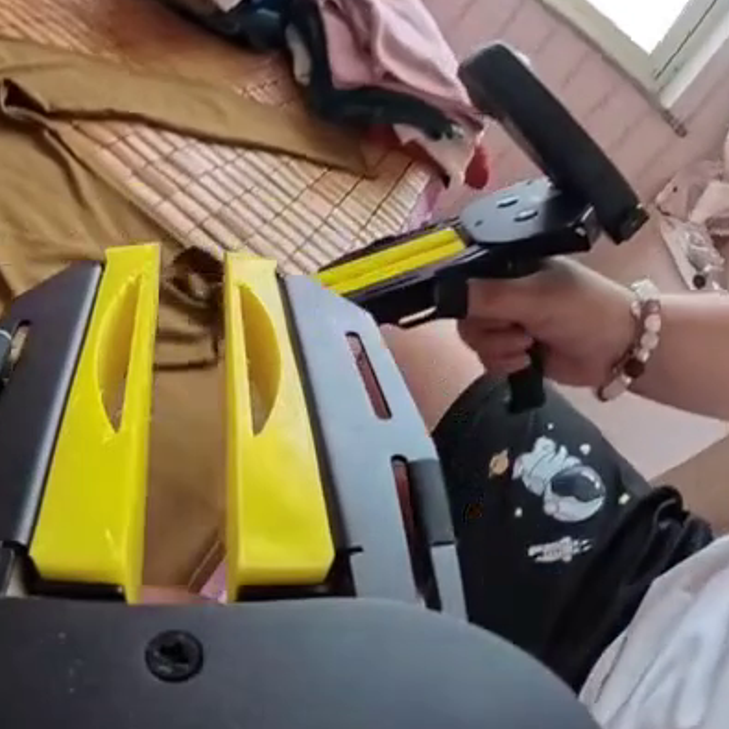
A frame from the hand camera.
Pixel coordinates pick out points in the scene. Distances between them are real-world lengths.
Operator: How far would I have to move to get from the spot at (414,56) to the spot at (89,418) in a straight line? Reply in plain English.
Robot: That's roughly 0.721 m.
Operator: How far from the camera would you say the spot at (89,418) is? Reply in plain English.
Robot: Maybe 0.074 m.
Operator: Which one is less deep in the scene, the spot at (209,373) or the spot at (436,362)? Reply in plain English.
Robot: The spot at (209,373) is closer to the camera.
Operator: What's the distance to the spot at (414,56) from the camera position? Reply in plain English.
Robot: Its depth is about 0.644 m.
